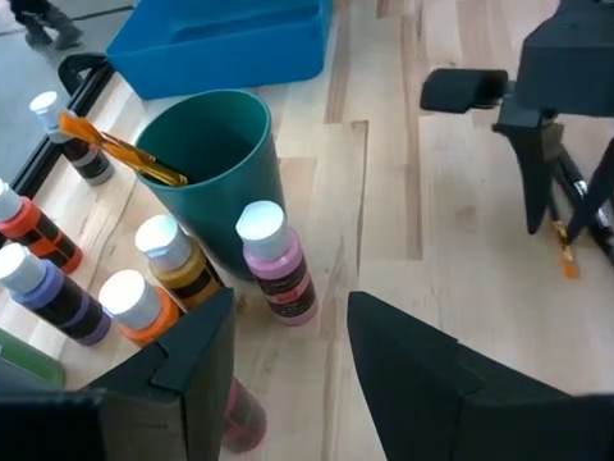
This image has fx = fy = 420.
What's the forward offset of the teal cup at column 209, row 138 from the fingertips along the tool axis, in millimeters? 194 mm
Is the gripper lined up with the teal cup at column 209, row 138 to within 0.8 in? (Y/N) N
